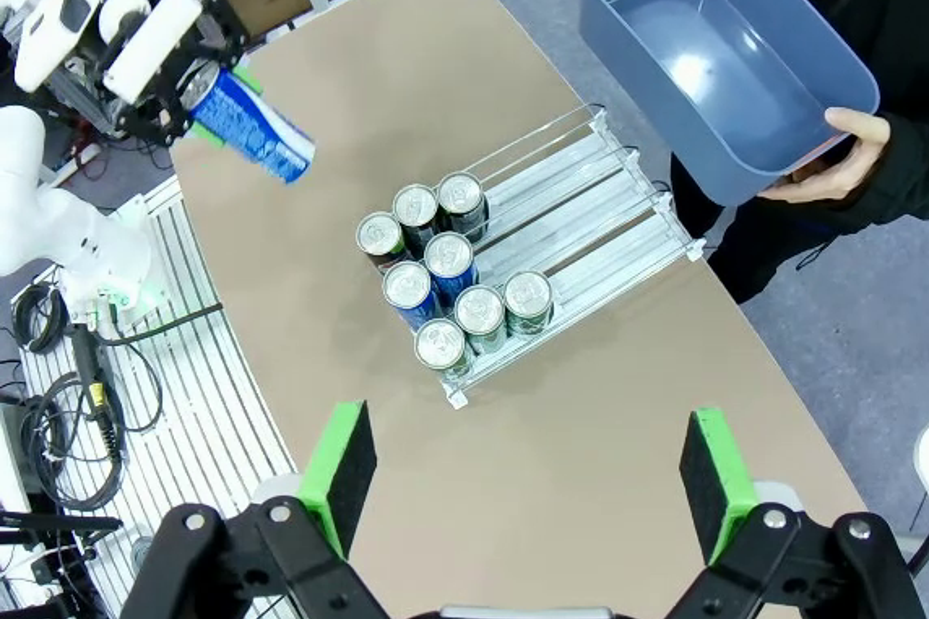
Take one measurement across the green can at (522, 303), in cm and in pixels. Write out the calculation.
True span ≈ 4.8 cm
Edge pixels: (505, 303), (553, 303)
Apparent span = 553 - 505 = 48 px
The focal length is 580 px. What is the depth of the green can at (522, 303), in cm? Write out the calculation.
Depth = focal length · true span / apparent span = 580 · 4.8 / 48 = 58.0 cm
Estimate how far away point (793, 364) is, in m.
1.60
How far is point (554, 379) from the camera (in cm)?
70.7
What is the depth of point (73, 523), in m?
0.61
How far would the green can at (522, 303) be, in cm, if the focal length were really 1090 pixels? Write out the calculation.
Depth = focal length · true span / apparent span = 1090 · 4.8 / 48 = 109.0 cm
